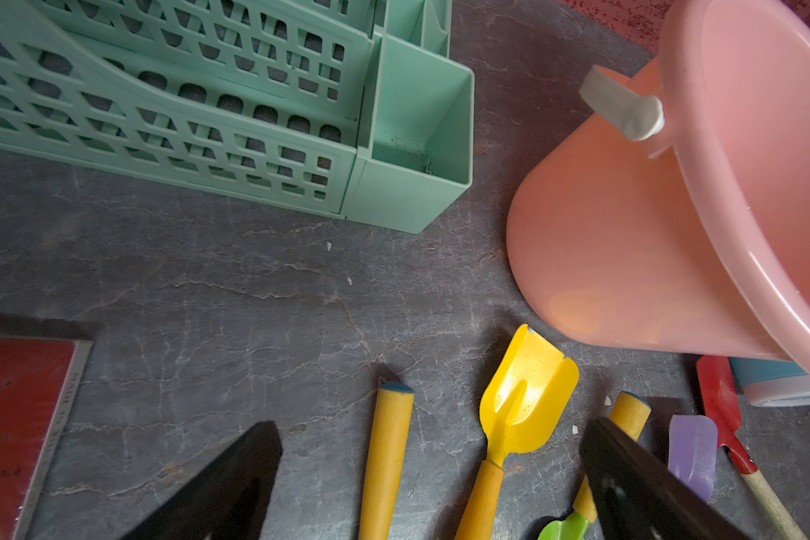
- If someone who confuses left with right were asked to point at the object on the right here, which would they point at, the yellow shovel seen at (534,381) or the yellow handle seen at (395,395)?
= the yellow handle
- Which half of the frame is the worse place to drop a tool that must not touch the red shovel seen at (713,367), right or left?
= right
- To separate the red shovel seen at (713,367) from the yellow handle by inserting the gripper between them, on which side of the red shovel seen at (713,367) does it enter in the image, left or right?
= left
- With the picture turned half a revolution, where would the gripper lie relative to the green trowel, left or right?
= right
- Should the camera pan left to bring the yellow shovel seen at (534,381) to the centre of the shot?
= no
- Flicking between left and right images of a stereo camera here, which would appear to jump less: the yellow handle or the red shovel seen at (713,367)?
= the red shovel
